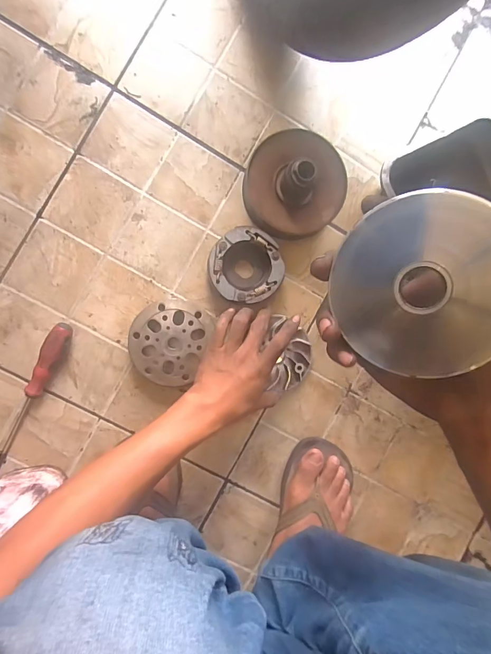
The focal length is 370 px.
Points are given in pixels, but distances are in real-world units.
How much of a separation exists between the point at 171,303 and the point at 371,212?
0.332 meters

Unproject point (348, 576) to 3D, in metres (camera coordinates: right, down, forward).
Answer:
(0.095, 0.231, 0.345)

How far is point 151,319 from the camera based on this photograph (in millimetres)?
489

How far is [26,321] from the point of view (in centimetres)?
50.1

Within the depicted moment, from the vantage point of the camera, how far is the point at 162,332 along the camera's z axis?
485 millimetres

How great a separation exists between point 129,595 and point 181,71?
1.957ft

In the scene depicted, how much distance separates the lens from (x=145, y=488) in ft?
1.250

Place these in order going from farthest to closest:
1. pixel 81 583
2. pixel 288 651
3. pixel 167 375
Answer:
1. pixel 167 375
2. pixel 288 651
3. pixel 81 583

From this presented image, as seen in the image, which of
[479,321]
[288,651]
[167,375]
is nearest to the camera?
[479,321]

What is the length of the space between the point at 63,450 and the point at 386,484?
481 millimetres

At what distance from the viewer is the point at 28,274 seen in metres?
0.499

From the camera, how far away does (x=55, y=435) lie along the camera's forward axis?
1.669 ft

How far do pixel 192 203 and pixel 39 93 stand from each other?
0.244 metres

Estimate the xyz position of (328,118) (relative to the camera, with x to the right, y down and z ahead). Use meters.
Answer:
(0.122, -0.307, 0.549)

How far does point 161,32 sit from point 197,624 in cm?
64.7

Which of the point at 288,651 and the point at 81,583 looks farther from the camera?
the point at 288,651

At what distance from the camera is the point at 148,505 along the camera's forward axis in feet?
1.569

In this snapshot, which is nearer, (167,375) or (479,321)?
(479,321)

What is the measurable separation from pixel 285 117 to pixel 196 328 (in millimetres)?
335

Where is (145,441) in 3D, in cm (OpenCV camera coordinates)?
(-10.6, 12.2, 39.5)

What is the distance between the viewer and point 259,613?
0.194 m

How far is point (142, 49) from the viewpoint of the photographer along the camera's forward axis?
513 mm

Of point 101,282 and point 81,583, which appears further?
point 101,282
